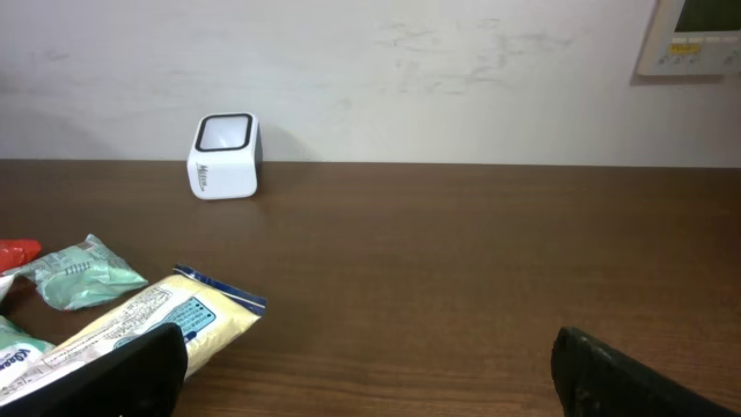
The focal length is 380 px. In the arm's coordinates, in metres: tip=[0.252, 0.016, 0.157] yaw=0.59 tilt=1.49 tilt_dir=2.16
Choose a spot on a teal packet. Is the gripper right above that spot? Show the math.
Teal packet: at (81, 276)
Where the gripper would land: below the image
Gap right in the image ~ -0.265 m
Gap up in the image ~ 0.199 m
Image right, in the arm's axes = (cos(yaw), sin(yaw)) = (cos(0.59), sin(0.59)) = (0.831, 0.556)
Image up, in the arm's axes = (-sin(yaw), cos(yaw)) = (-0.556, 0.831)
Move = gap right * image right + gap up * image up = -0.265 * (0.831, 0.556) + 0.199 * (-0.556, 0.831) = (-0.331, 0.018) m
Goal = tip + move = (0.252, 0.016) + (-0.331, 0.018) = (-0.079, 0.034) m
Distance to move = sqrt((-0.331)**2 + 0.018**2) = 0.331 m
Lined up (within 0.02 m)? 0.331 >= 0.02, so no
